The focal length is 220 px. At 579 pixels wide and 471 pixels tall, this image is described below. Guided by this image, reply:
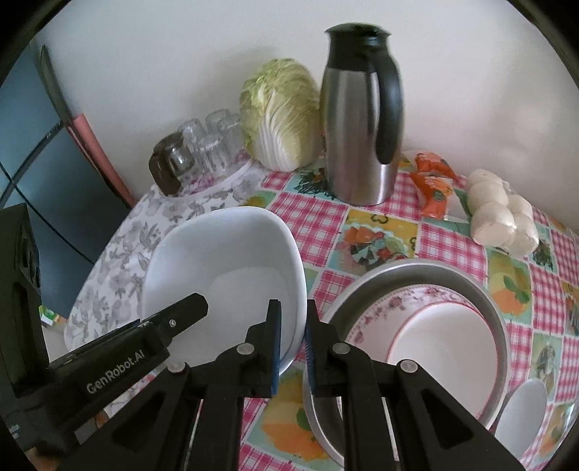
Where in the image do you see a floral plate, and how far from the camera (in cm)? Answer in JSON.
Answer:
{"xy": [383, 308], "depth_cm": 20.0}

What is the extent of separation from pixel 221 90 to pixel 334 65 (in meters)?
0.38

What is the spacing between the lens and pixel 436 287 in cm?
19.3

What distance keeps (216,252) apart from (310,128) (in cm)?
26.7

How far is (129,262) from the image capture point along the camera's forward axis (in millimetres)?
371

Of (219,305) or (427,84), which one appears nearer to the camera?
(219,305)

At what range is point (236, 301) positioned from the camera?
16.2 cm

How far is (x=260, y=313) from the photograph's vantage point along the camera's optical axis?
0.15m

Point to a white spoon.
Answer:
(521, 409)

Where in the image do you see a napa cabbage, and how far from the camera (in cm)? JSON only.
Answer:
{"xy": [282, 116], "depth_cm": 29.0}

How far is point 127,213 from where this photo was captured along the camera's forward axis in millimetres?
1172

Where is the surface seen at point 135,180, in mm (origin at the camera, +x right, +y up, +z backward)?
(-906, 404, -1048)

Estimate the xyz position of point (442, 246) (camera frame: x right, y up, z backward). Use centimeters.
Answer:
(22.9, 0.4, -27.2)

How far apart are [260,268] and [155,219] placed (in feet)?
1.27

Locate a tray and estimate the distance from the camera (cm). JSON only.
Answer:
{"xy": [208, 182], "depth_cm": 44.3}

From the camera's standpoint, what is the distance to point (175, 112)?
551mm

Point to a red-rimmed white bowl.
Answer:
(444, 347)

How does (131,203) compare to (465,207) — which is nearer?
(465,207)

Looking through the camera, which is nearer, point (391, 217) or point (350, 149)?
point (350, 149)

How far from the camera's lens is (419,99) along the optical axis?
300 millimetres

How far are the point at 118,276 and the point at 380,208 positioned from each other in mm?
516

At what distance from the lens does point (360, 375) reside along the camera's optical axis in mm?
62

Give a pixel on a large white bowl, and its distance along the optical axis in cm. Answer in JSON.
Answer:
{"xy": [224, 261], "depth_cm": 16.8}
